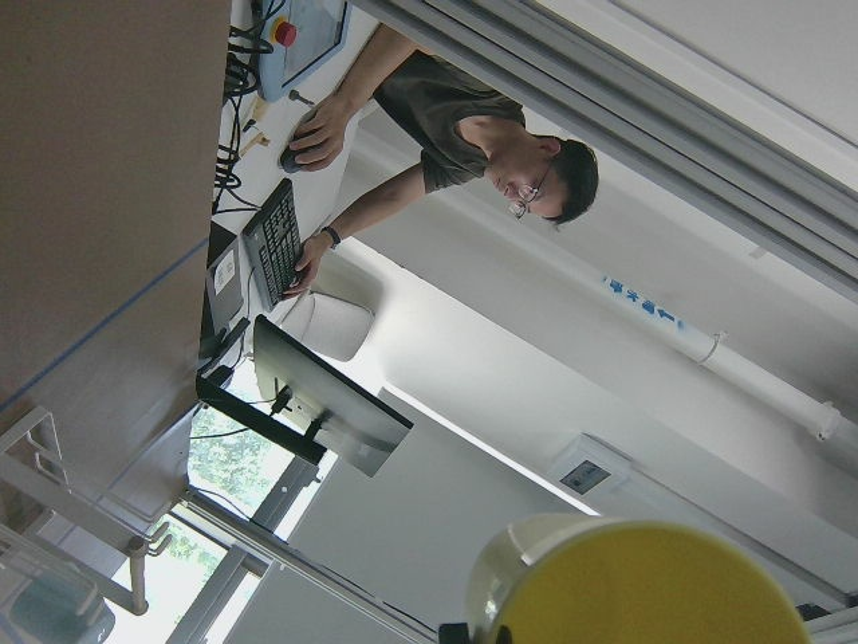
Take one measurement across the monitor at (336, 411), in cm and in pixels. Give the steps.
Real size: about 31.2 cm
Edges: (253, 353), (391, 451)
Size in the image = sqrt((391 - 253)^2 + (451 - 353)^2) = 169 px
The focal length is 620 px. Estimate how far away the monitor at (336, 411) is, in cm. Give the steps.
Distance from the camera = focal length * real size / size in the image = 620 * 31.2 / 169 = 114.5 cm
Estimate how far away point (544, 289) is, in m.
2.546
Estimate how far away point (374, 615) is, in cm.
130.9
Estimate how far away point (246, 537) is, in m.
1.309
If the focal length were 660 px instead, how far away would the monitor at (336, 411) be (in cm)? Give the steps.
Distance from the camera = focal length * real size / size in the image = 660 * 31.2 / 169 = 121.8 cm
